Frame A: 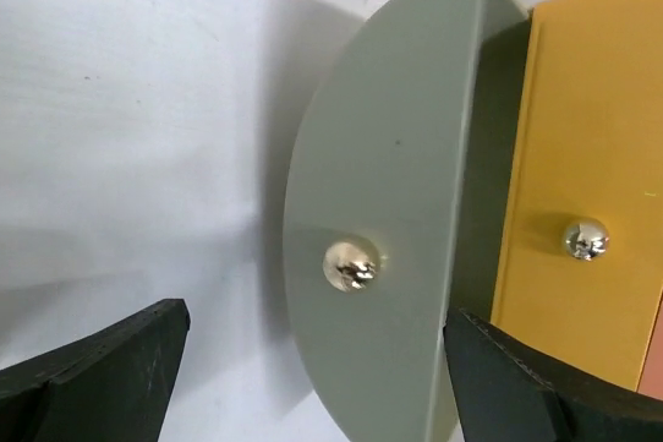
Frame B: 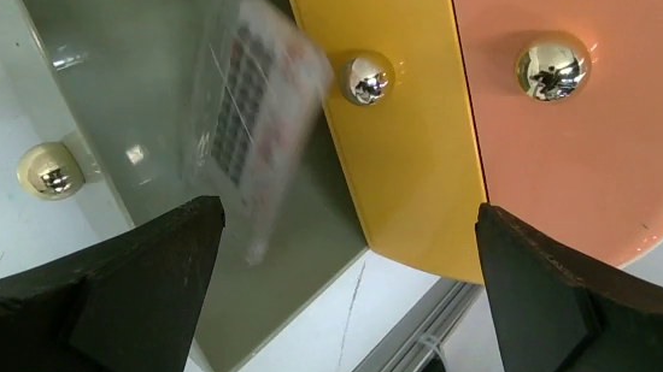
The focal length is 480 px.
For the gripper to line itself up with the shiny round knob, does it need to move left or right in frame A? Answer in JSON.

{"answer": "right"}

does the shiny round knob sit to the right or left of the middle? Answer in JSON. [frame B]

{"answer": "left"}

